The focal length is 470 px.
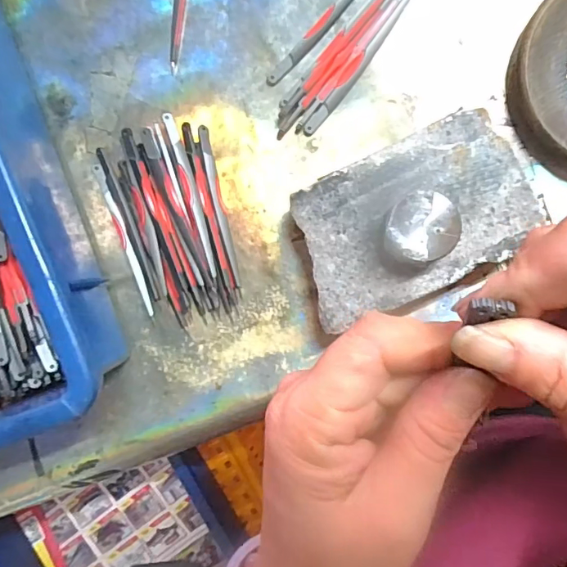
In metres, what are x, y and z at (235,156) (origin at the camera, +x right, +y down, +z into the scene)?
(-0.030, -0.080, 0.293)

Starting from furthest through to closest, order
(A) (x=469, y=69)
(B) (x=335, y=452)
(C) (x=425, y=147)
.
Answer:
(A) (x=469, y=69) > (C) (x=425, y=147) > (B) (x=335, y=452)

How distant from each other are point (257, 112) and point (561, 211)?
0.19 meters

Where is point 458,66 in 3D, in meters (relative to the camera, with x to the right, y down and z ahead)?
(0.104, -0.129, 0.263)

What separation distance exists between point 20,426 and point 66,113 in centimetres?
19.0

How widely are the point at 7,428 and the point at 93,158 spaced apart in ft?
0.54

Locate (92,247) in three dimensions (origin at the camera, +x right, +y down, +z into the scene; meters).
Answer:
(-0.124, -0.025, 0.316)

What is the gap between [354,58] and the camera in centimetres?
26.8

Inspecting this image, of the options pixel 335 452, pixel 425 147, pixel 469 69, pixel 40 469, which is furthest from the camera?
pixel 40 469

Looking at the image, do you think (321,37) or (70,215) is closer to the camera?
(321,37)

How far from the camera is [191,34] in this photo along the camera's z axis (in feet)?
0.95

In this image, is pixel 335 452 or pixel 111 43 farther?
pixel 111 43

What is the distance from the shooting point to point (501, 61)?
0.847 feet

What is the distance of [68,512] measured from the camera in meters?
0.67

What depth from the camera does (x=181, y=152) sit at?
0.28 meters

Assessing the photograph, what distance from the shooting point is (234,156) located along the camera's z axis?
0.29 metres

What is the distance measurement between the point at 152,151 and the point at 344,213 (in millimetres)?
125

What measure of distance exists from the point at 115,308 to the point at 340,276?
0.16 metres

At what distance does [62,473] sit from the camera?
33.5 cm

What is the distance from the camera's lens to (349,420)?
0.504ft

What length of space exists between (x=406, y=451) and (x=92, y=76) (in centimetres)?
29.1

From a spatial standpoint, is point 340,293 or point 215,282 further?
point 215,282

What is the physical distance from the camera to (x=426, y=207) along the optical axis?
8.62 inches
